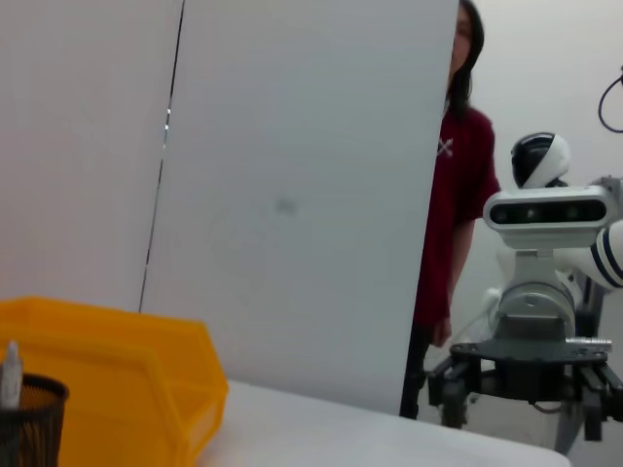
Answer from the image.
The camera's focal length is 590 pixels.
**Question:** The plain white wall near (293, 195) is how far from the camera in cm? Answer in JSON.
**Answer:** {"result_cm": 85}

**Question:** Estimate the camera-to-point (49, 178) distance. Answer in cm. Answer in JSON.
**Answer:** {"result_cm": 64}

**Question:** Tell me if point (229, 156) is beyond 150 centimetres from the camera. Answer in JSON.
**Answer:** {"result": false}

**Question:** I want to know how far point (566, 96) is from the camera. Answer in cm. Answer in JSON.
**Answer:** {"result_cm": 242}

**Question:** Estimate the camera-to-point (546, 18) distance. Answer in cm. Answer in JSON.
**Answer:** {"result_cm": 244}

